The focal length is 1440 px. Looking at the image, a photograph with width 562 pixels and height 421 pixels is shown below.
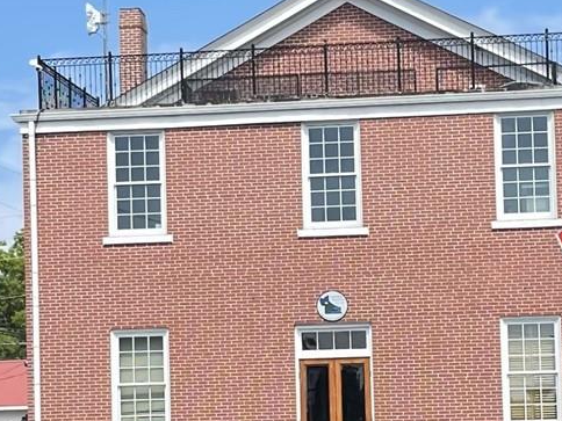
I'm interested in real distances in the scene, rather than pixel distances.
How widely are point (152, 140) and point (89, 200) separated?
5.17 feet

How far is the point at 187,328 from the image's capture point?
1023 inches

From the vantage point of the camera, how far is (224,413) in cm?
2570

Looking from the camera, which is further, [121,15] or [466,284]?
[121,15]

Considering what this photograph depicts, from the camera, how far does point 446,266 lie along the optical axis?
25.5 meters

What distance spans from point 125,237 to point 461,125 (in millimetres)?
6410

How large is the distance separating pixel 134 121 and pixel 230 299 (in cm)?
373

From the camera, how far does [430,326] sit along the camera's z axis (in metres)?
25.3

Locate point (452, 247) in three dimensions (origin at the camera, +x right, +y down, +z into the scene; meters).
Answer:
(3.05, 0.66, 25.48)

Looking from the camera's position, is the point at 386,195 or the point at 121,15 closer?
the point at 386,195

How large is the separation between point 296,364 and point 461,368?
2949mm

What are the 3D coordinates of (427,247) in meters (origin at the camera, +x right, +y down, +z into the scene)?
(2.62, 0.66, 25.52)

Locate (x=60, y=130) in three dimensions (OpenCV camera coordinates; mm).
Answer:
(-4018, -1458, 26623)

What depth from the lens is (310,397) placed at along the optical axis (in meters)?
25.7

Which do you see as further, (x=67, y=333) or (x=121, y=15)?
(x=121, y=15)

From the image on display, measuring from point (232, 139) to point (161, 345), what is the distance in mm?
3958

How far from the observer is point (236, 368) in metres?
25.8

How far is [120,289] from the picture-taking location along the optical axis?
26.2 metres

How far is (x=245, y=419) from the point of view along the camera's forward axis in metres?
25.6

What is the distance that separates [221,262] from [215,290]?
52cm

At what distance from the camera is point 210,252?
26130 millimetres
